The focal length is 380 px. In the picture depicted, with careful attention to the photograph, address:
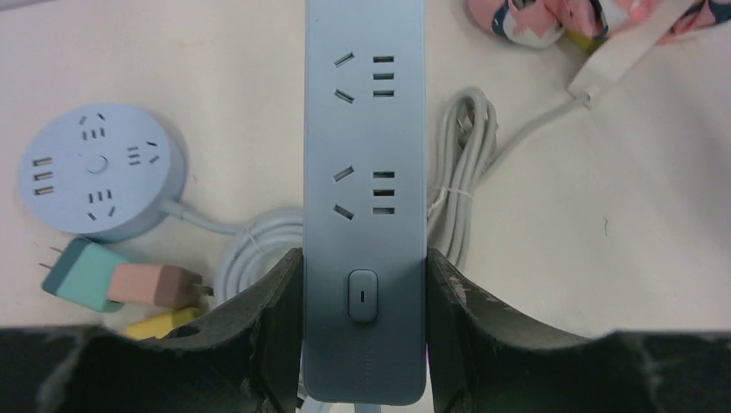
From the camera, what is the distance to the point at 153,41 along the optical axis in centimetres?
35.4

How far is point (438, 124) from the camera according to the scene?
34.6 cm

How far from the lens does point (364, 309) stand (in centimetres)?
12.8

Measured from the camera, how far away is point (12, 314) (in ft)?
0.895

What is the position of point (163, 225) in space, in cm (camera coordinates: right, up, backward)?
(-16.0, -1.5, -30.0)

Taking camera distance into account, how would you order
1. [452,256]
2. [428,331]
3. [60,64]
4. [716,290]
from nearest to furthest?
1. [428,331]
2. [452,256]
3. [716,290]
4. [60,64]

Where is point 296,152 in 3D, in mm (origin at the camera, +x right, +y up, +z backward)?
(-59, 47, -328)

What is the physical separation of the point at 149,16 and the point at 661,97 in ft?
1.676

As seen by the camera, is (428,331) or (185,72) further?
(185,72)

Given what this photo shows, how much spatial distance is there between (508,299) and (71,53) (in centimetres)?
43.9

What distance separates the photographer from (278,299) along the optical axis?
0.094 m

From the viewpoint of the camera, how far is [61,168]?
28.2 cm

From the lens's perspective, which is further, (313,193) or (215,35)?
(215,35)

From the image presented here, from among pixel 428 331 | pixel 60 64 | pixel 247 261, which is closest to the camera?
pixel 428 331

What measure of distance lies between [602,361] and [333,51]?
0.414 ft

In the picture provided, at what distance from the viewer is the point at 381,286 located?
0.422 ft

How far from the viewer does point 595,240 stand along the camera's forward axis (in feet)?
1.052

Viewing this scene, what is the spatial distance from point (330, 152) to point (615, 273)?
296 mm

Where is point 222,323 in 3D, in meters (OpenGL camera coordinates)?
(-0.030, -0.025, -0.079)

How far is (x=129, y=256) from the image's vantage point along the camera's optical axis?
11.44 inches

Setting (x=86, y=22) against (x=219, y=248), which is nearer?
(x=219, y=248)

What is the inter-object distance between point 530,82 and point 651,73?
13.5 centimetres

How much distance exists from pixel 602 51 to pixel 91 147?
0.428m
